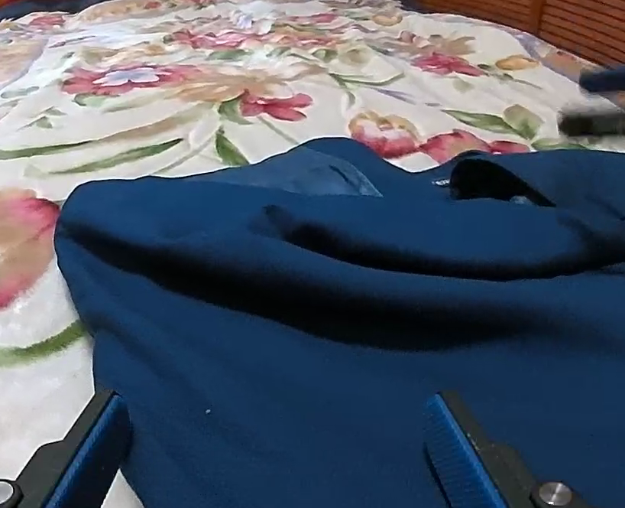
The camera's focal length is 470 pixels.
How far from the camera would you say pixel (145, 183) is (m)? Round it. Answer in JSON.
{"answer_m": 0.28}
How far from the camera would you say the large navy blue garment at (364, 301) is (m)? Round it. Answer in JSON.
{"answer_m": 0.20}
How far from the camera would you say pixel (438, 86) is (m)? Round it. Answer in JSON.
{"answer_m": 0.62}
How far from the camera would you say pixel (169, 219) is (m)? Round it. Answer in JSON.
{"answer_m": 0.24}
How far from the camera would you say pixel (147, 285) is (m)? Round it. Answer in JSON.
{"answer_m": 0.22}
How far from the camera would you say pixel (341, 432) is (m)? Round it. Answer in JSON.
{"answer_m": 0.15}
